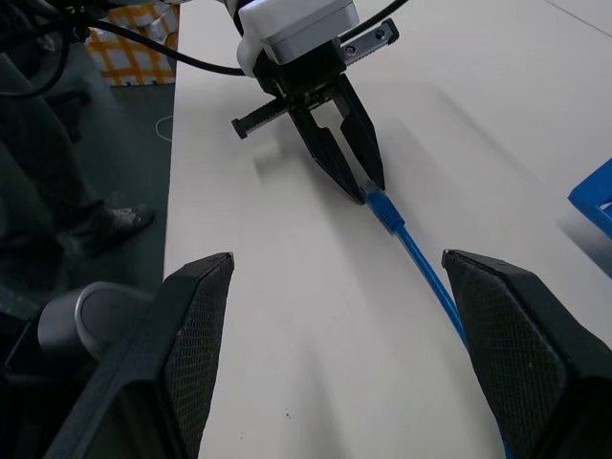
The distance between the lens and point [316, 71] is 21 cm.
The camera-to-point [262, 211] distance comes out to 25 cm.
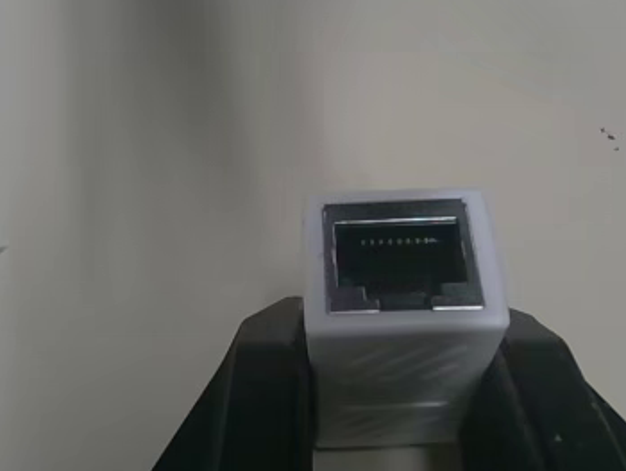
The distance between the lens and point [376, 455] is 9 cm.
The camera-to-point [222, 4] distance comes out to 15 cm.
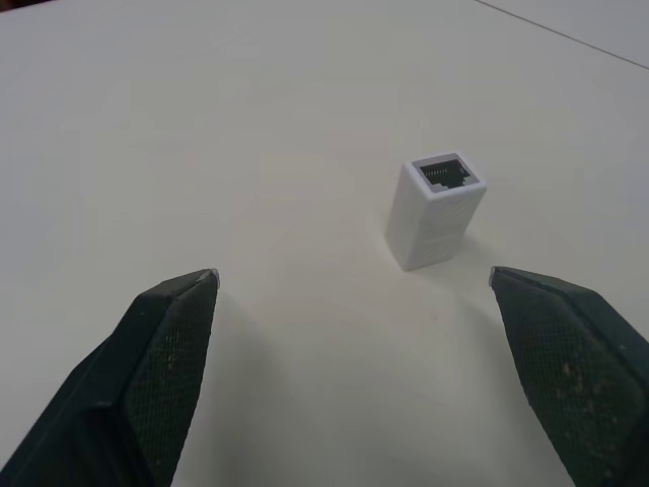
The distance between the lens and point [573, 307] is 7 cm.
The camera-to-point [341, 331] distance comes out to 12 cm.
